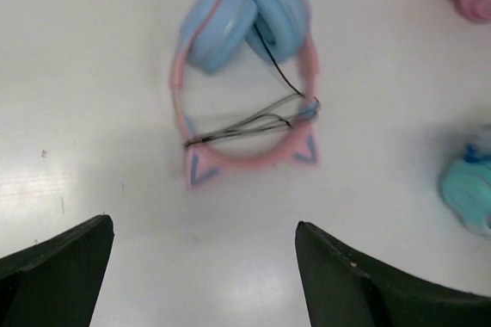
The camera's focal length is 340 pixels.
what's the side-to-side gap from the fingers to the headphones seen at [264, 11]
0.051 m right

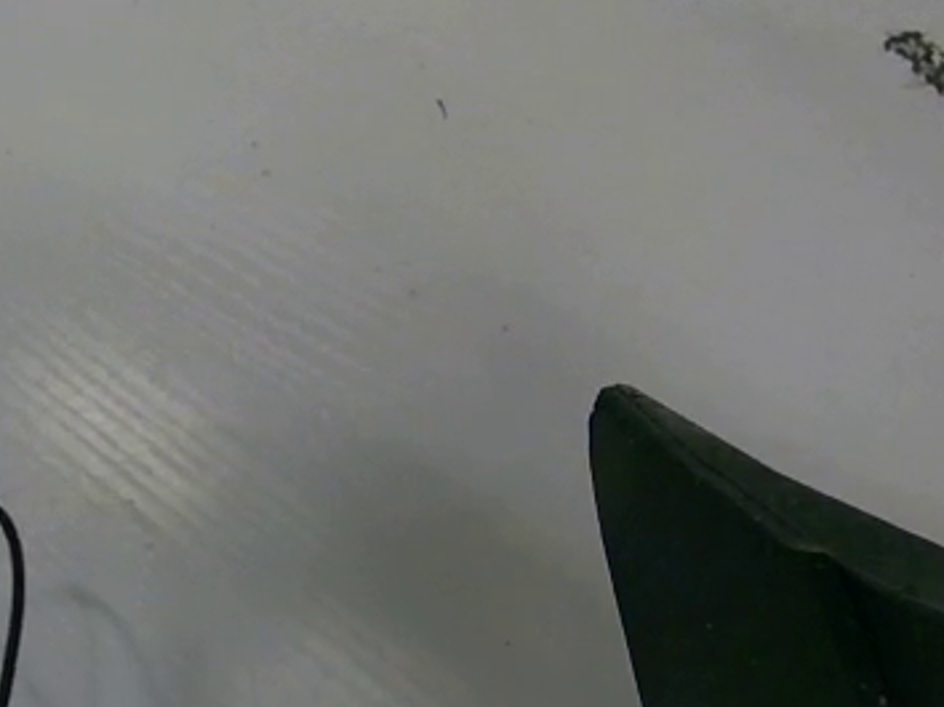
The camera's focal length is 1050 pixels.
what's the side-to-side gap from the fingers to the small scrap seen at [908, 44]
0.163 m right

